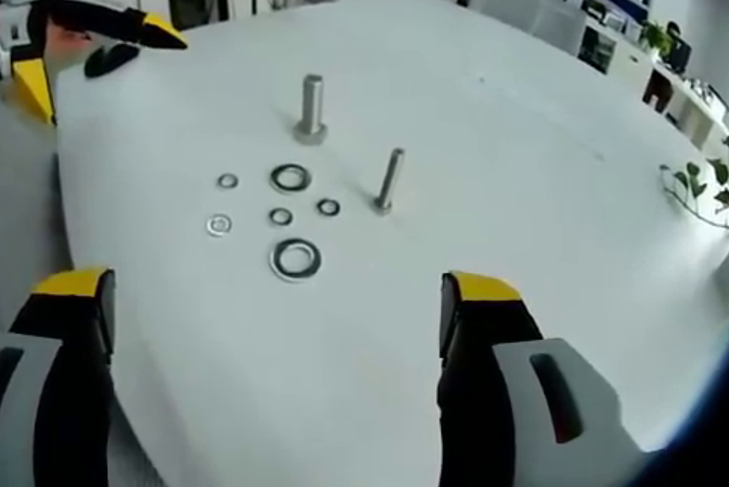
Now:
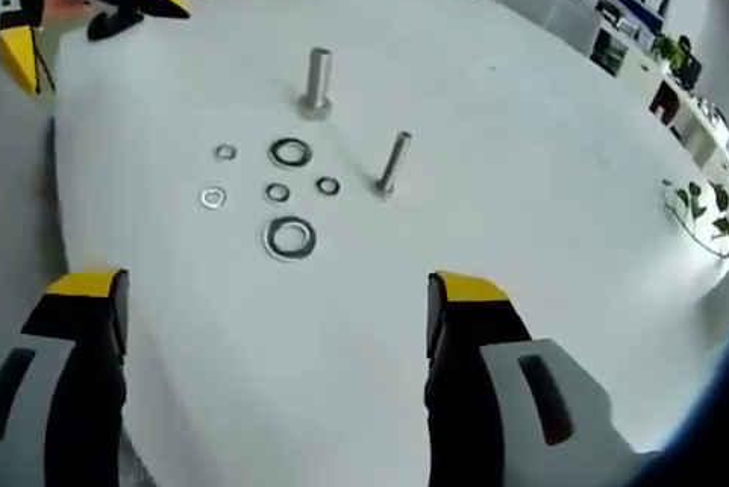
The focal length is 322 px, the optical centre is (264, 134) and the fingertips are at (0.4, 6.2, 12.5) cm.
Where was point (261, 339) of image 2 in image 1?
[272, 357]
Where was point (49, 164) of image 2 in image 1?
[56, 199]
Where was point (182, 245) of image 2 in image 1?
[190, 271]
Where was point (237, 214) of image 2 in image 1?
[242, 240]
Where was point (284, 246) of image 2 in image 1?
[290, 267]
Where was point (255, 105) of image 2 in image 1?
[253, 134]
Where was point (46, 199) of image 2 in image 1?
[55, 234]
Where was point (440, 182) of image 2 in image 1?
[437, 195]
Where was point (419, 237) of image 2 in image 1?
[419, 249]
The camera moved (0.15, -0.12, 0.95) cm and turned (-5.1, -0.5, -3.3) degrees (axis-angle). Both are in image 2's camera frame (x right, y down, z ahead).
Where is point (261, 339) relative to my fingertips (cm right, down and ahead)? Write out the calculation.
Same point in image 1: (272, 357)
Lens distortion: too large to triangulate
Depth by eye ~ 15.7 cm
Right of the camera ~ -0.2 cm
Down from the camera ~ 11.6 cm
From the fingertips = (right, down, depth) - fingertips = (-0.2, 11.6, 15.7) - (0.4, 6.2, 12.5) = (-0.6, 5.4, 3.2) cm
Between the fingers? no
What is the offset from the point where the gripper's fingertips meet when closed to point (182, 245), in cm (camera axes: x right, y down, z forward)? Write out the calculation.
Same point in image 1: (190, 271)
Lens distortion: too large to triangulate
Depth by eye ~ 20.3 cm
Right of the camera ~ -5.5 cm
Down from the camera ~ 7.4 cm
From the fingertips = (right, down, depth) - fingertips = (-5.5, 7.4, 20.3) - (0.4, 6.2, 12.5) = (-5.9, 1.2, 7.8) cm
Between the fingers? no
